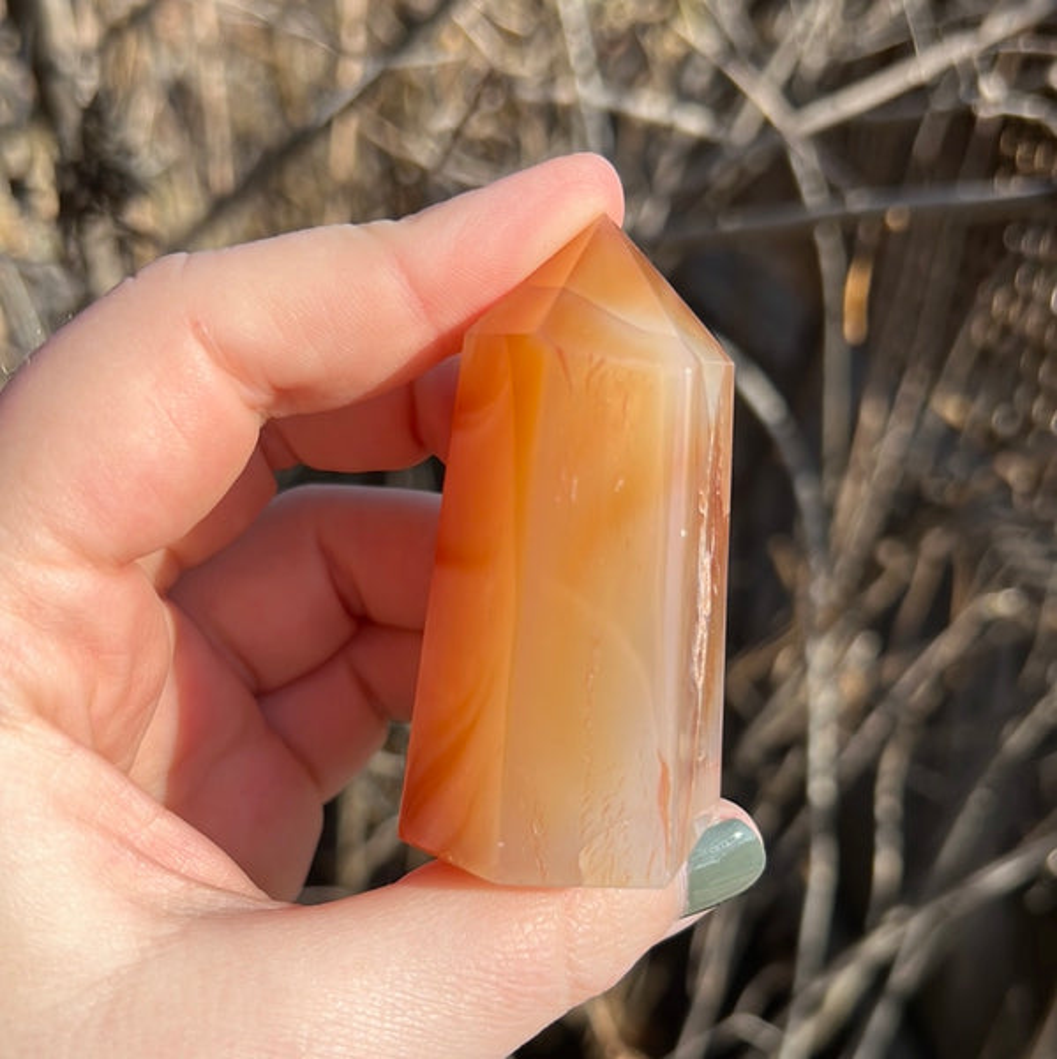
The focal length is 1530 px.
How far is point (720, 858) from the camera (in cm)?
18.0
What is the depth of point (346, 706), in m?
0.231
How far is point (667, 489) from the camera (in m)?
0.161
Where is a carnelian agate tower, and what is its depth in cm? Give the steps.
Position in the image: (576, 585)
Endpoints: (549, 881), (613, 225)
Size in the image = sqrt((613 - 549)**2 + (881 - 225)**2) = 659 px
Actual size ~ 7.0 cm
Distance from the camera = focal length * actual size / size in the image = 1530 * 7.0 / 659 = 16.3 cm
